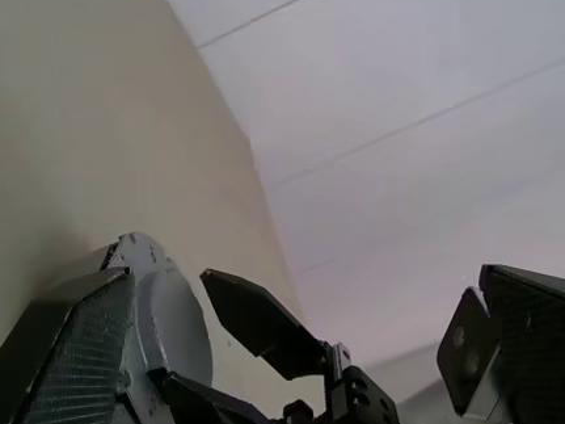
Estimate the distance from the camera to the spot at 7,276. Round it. 7 in
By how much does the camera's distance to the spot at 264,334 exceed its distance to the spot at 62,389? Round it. 7 in
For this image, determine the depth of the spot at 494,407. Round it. 7 in
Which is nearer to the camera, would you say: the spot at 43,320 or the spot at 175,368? the spot at 43,320
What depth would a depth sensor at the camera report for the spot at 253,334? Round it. 9 in
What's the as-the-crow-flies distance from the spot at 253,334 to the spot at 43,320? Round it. 7 in
